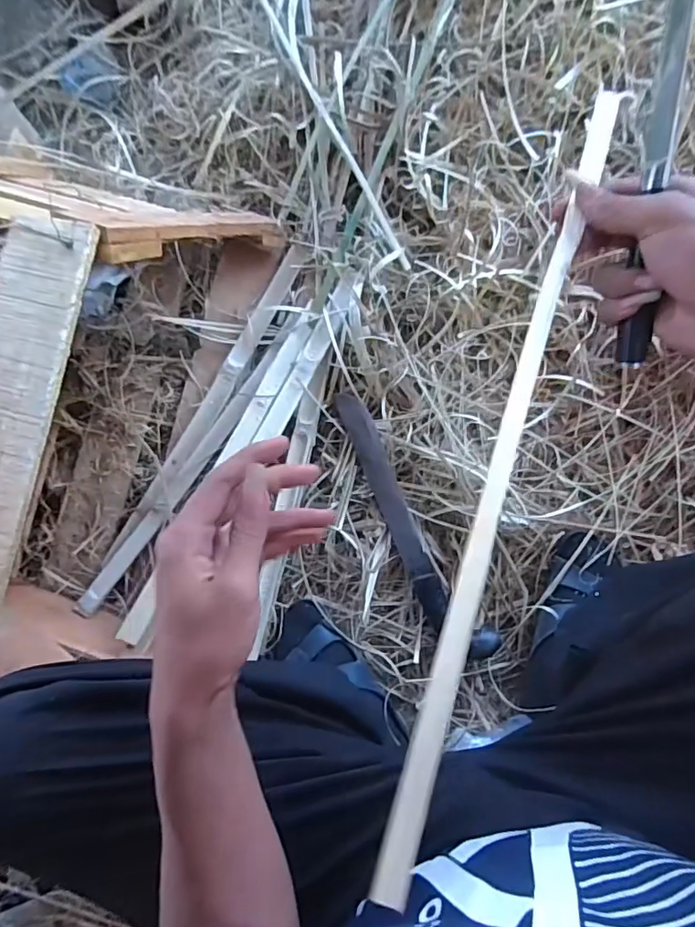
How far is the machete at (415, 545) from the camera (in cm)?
67.2
